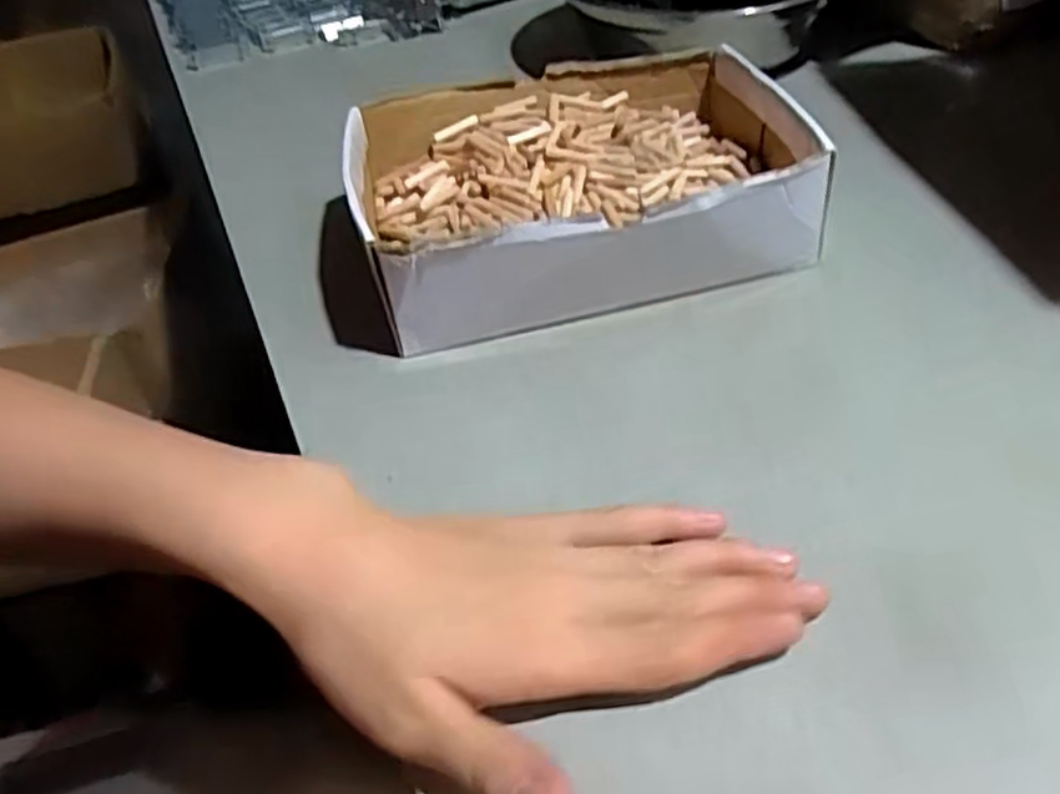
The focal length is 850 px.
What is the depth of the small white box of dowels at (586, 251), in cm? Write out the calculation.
Edges: (360, 242), (827, 134)
Physical span ≈ 27.9 cm
Apparent span = sqrt((827 - 360)^2 + (242 - 134)^2) = 479 px
Depth = focal length * physical span / apparent span = 850 * 27.9 / 479 = 49.5 cm
